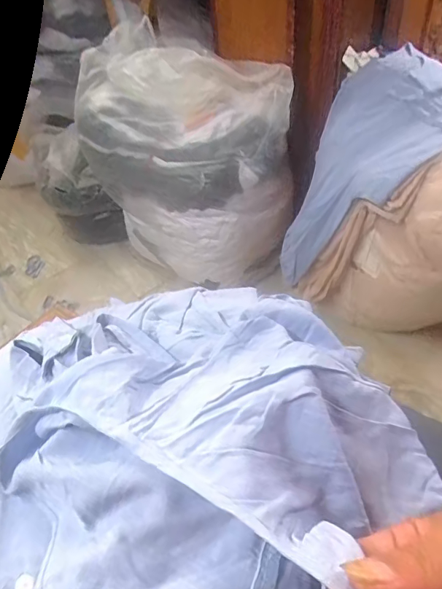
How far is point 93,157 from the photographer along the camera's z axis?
1194mm

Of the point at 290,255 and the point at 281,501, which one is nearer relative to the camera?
the point at 281,501

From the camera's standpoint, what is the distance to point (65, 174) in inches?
53.29

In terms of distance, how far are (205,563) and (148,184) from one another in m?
1.039

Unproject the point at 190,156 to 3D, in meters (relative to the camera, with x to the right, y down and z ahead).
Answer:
(-0.076, -0.345, 1.092)

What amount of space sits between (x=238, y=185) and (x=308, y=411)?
905 millimetres

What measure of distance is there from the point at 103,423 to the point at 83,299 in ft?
3.961

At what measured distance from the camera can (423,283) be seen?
95.9 cm

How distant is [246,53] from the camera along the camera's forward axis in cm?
117.4

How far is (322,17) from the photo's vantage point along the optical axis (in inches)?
37.11

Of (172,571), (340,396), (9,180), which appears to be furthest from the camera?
(9,180)

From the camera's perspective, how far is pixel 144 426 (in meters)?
0.261

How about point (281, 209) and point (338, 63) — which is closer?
point (338, 63)

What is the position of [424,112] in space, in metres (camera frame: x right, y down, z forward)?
(0.460, -0.410, 0.986)

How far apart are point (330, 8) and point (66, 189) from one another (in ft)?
2.884

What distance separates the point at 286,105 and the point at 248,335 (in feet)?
2.971

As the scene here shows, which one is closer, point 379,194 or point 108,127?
point 379,194

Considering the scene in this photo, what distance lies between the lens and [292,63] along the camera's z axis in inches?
41.59

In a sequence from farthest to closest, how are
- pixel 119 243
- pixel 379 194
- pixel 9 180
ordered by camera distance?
pixel 9 180, pixel 119 243, pixel 379 194

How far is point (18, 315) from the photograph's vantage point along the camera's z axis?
135.2cm

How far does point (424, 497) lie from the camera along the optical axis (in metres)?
0.285

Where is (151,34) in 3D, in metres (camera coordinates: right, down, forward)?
(-0.178, -0.664, 1.118)

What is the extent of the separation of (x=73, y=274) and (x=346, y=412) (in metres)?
1.340
